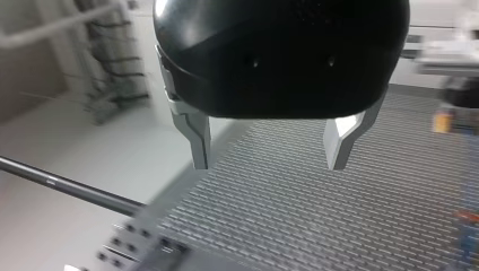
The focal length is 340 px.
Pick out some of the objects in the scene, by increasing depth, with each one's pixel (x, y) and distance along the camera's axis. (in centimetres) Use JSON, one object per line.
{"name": "black metal rod", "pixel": [119, 204], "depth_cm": 64.4}
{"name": "white pipe", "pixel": [29, 36], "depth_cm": 163.0}

